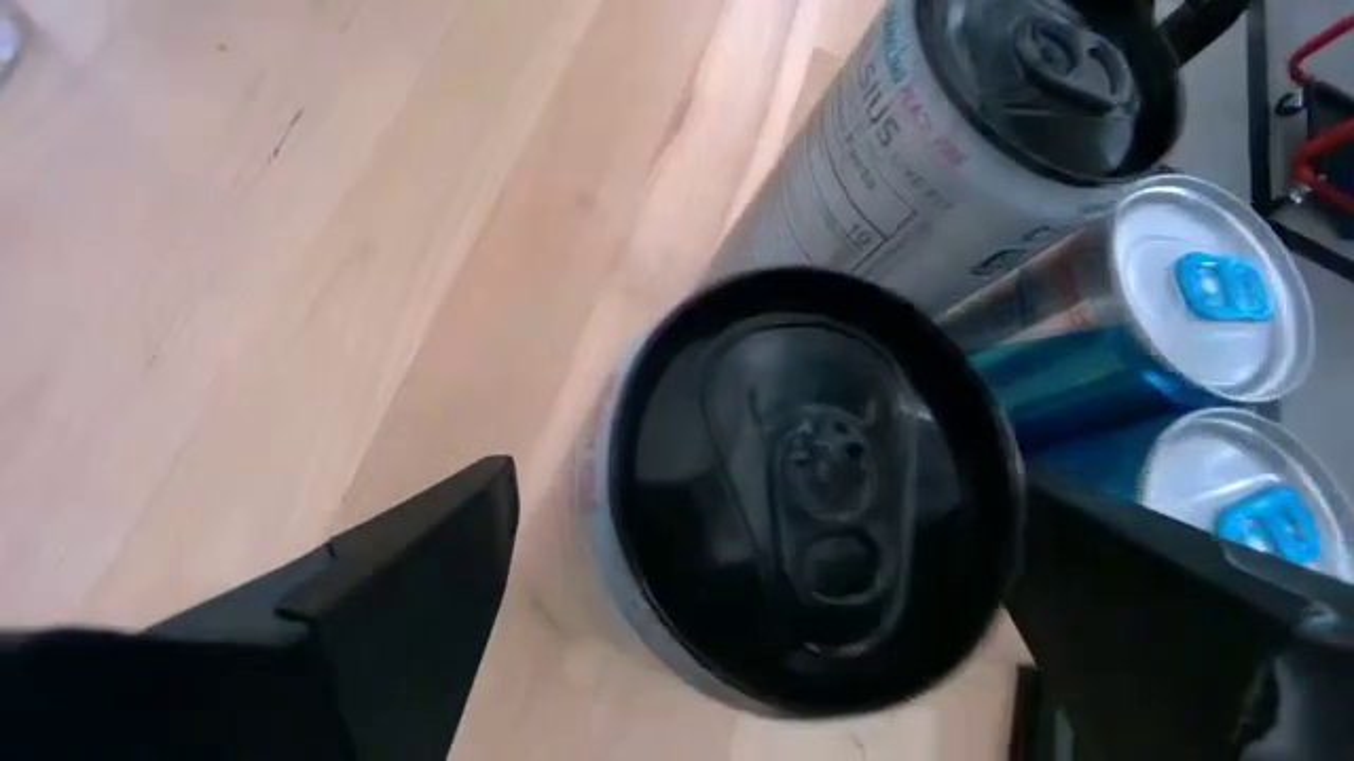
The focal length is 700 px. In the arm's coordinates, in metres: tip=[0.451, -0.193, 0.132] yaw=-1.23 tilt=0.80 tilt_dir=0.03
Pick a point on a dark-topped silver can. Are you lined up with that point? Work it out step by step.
Dark-topped silver can: at (807, 508)
Going straight down, the gripper lands at: (731, 498)
Offset right in the image ≈ 0.001 m
Offset up in the image ≈ -0.007 m
Image right, in the arm's axes = (cos(yaw), sin(yaw)) = (cos(-1.23), sin(-1.23)) = (0.334, -0.942)
Image up, in the arm's axes = (-sin(yaw), cos(yaw)) = (0.942, 0.334)
Move = offset right × image right + offset up × image up = 0.001 × (0.334, -0.942) + (-0.007) × (0.942, 0.334) = (-0.006, -0.003) m
Target = tip + move = (0.451, -0.193) + (-0.006, -0.003) = (0.445, -0.196) m
Length of the move = √((-0.006)² + (-0.003)²) = 0.007 m
Lined up (within 0.02 m)? 0.007 < 0.02, so yes
